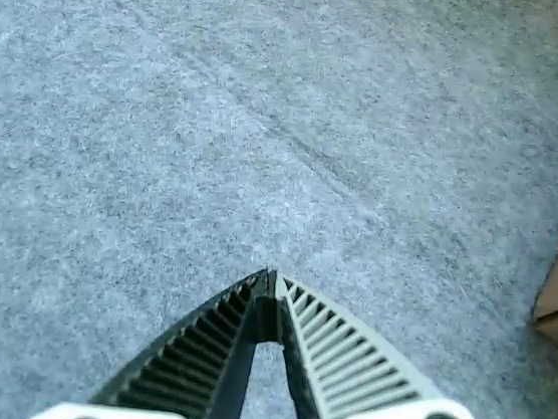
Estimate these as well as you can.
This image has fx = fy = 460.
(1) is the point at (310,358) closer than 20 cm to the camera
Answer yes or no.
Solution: Yes
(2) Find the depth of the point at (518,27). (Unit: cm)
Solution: 25.8 cm
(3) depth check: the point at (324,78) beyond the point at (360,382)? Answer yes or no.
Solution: Yes
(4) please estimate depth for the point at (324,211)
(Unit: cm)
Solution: 18.0 cm
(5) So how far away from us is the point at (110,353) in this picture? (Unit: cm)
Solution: 14.5 cm
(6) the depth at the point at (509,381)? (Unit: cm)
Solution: 17.1 cm
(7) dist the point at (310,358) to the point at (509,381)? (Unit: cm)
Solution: 11.6 cm
